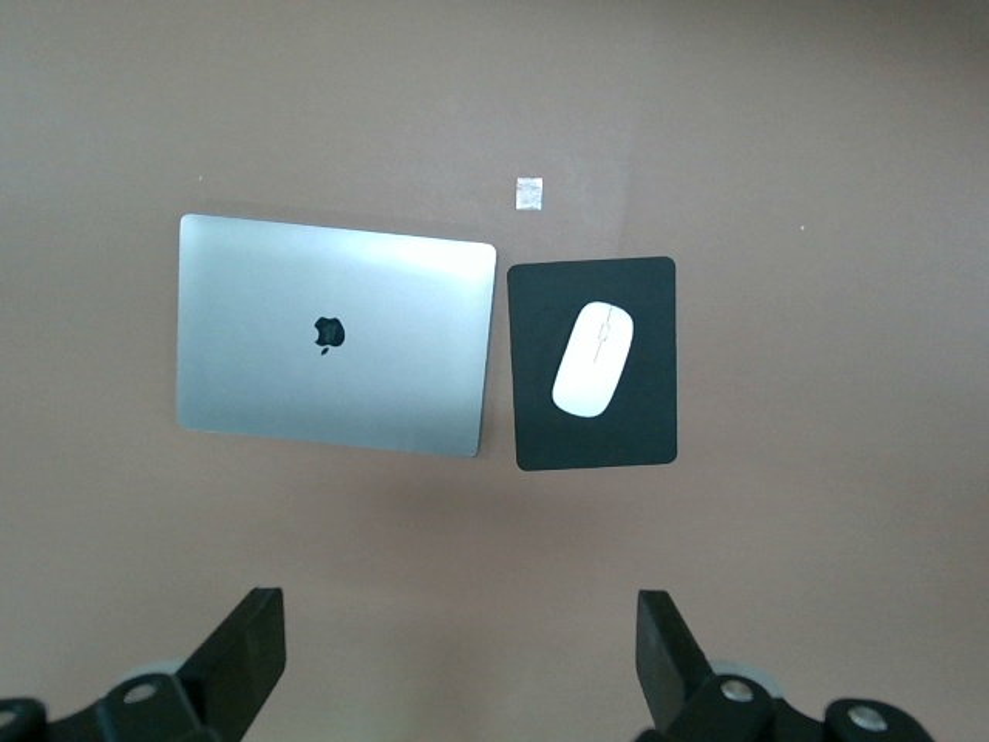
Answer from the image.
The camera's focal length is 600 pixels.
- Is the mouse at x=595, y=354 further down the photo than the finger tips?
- No.
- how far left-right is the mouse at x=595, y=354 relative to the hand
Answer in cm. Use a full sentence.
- To line the gripper up with the mouse at x=595, y=354, it needs to move 10cm right.
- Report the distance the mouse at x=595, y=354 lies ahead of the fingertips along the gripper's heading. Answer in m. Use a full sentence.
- The gripper's remaining advance to be level with the mouse at x=595, y=354 is 0.43m.
